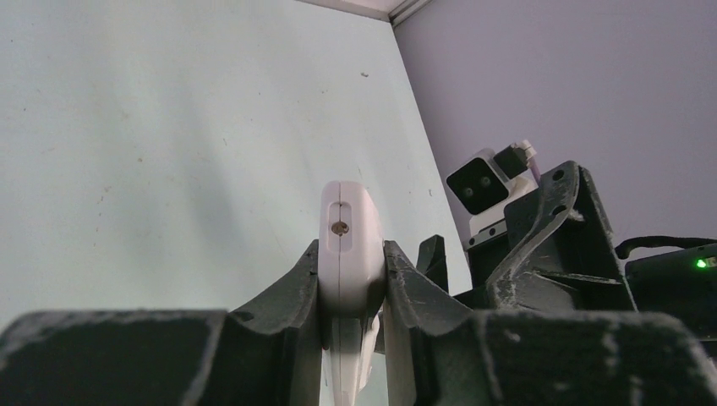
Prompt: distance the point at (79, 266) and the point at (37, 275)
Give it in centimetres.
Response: 2.9

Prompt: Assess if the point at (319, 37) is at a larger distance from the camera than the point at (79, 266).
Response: Yes

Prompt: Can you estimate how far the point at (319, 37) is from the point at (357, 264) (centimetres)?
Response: 62.2

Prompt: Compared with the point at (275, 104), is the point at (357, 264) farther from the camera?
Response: No

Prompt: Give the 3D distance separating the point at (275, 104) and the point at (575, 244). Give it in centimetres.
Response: 45.4

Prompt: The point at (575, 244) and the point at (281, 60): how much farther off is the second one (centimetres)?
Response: 36.8

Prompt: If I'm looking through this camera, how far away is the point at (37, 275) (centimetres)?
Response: 31.9

